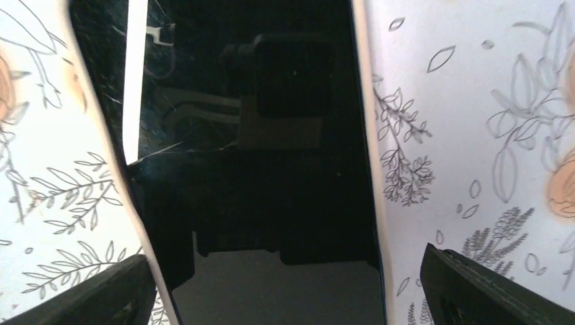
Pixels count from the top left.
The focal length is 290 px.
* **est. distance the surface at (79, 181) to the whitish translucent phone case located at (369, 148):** 10 centimeters
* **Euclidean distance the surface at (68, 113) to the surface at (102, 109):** 1 centimeter
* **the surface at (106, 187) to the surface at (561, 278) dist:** 17 centimeters
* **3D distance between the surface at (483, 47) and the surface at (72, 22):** 12 centimeters
